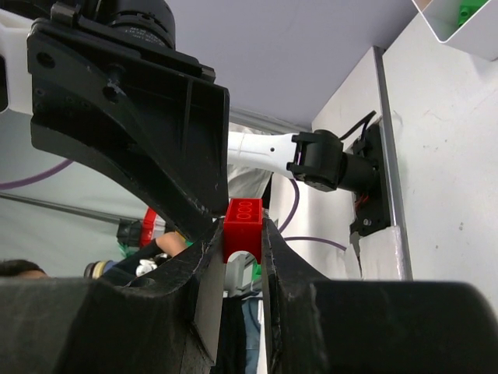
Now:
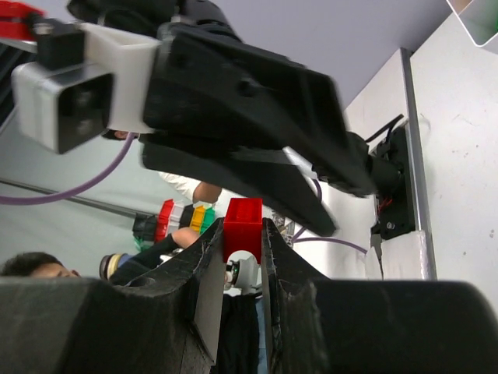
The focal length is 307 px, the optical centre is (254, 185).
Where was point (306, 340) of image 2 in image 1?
on the gripper
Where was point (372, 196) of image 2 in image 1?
[349, 194]
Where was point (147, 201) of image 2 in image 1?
[131, 206]
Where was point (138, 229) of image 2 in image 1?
[123, 235]
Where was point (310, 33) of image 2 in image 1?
[283, 32]
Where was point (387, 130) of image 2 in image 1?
[361, 127]
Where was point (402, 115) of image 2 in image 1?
[375, 112]
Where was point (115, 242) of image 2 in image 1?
[100, 249]
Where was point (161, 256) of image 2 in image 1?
[141, 262]
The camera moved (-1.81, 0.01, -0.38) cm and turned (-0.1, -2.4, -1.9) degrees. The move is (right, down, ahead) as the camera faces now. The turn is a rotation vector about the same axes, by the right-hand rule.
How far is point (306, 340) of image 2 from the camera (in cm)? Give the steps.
In image 1: it moves with the camera, so can't triangulate
Estimated depth ≈ 3.5 cm
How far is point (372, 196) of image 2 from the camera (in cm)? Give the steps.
In image 1: (349, 194)
Lens distortion: small
Without the rotation = (349, 194) rotated by (0.1, 2.4, 1.9) degrees = (363, 197)
Shift in x = 363 - 372 = -9 px, too small to triangulate
Estimated depth ≈ 60.5 cm
